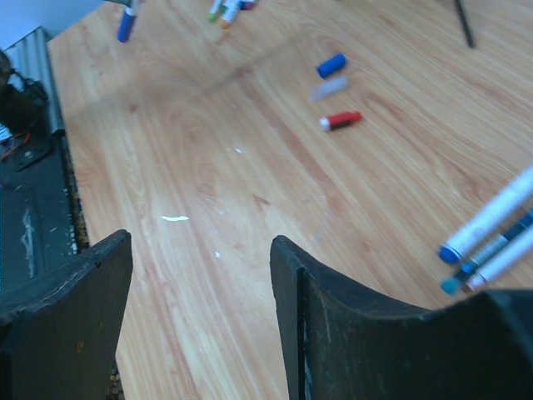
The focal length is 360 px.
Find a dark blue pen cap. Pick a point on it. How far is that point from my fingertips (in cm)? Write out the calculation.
Where the fingertips would meet: pixel (200, 241), depth ≈ 14.9 cm
Dark blue pen cap: pixel (331, 64), depth ≈ 40.6 cm
Forward = object depth - fingertip depth = 40.6 - 14.9 = 25.7 cm
Right of the fingertips ≈ 14.0 cm
Down from the fingertips ≈ -17.0 cm
Total distance = sqrt(forward^2 + right^2 + down^2) = sqrt(25.7^2 + 14.0^2 + (-17.0)^2) = 33.8 cm
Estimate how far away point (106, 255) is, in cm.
11.5
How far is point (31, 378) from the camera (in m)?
0.068
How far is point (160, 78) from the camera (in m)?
0.533
